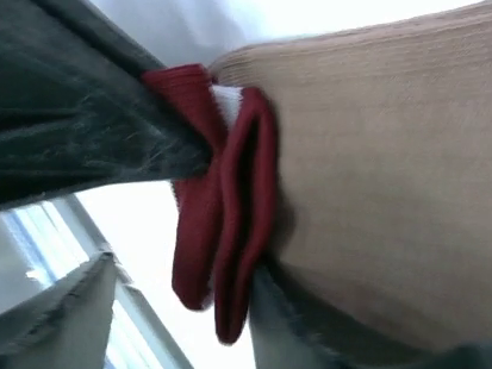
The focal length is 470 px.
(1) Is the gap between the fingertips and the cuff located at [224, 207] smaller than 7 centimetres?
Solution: yes
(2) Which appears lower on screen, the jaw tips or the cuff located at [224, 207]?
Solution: the jaw tips
